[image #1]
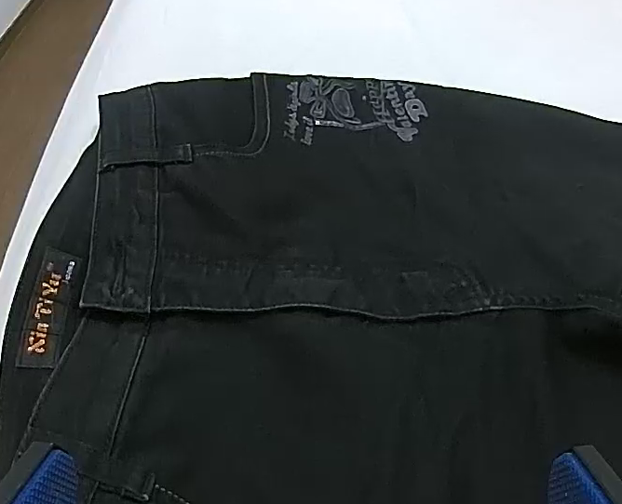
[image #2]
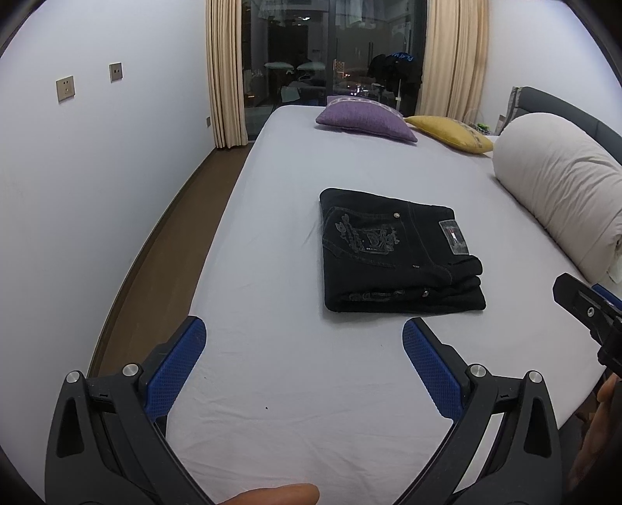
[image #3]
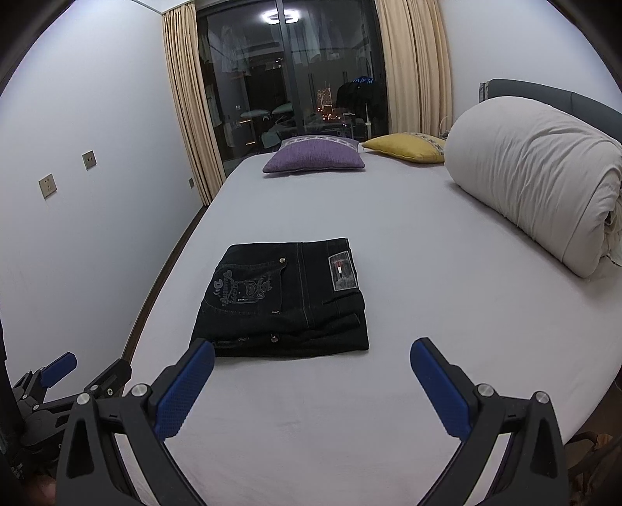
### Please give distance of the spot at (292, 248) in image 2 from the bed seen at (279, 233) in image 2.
About 42 millimetres.

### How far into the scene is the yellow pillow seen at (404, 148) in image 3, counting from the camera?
About 1056 millimetres.

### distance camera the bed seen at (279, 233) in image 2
About 387 millimetres.

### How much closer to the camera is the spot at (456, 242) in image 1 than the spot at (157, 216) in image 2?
1150 millimetres.

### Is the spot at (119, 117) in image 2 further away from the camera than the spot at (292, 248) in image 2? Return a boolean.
True

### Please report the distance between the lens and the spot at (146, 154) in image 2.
About 1224 millimetres.

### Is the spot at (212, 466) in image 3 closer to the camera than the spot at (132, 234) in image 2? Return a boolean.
True

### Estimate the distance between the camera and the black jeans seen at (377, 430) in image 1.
About 229 millimetres.

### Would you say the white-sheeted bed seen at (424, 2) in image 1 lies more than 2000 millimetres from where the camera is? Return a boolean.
False

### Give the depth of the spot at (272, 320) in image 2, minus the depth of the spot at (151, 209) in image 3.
-1270 millimetres.

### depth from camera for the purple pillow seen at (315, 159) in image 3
About 978 millimetres.

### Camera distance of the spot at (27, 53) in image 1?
About 1968 millimetres.

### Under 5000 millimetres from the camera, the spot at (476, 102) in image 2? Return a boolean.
True

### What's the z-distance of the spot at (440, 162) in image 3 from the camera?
About 1080 millimetres.

